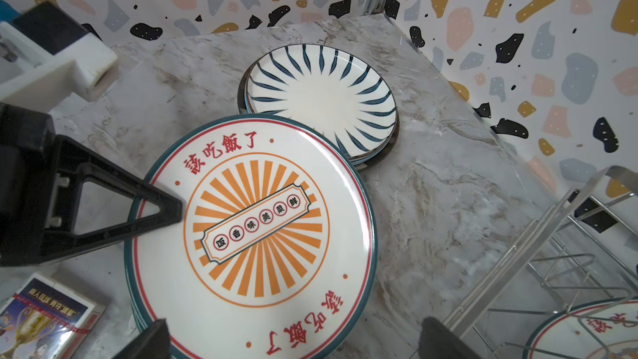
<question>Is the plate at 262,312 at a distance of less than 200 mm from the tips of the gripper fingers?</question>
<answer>yes</answer>
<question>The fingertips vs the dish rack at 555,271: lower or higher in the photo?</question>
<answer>lower</answer>
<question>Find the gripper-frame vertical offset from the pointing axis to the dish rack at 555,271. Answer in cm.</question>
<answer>13.9 cm down</answer>
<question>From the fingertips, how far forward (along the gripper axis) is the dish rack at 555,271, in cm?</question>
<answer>16.9 cm</answer>
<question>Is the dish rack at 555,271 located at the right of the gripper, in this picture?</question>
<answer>yes</answer>
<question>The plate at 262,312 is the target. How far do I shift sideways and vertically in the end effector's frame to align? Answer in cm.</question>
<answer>2.2 cm left; 7.0 cm down</answer>
